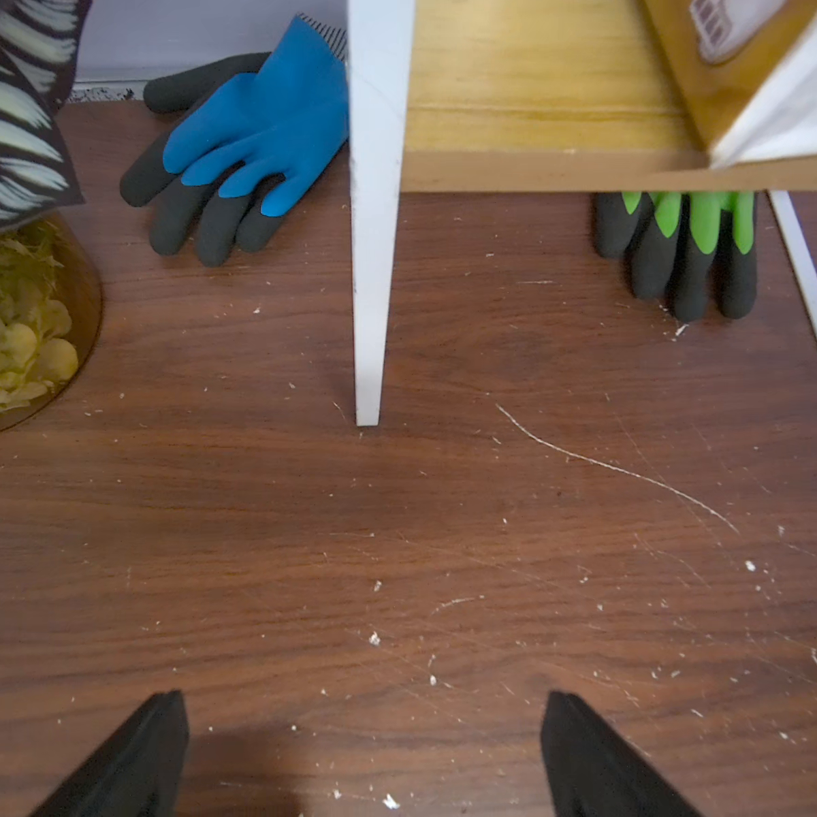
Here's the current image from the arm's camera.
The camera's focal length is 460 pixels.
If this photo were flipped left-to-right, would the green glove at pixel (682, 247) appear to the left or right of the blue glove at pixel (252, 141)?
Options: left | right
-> left
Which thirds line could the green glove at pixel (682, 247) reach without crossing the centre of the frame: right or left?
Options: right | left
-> right
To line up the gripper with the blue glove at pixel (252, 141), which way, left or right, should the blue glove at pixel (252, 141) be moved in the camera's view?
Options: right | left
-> right
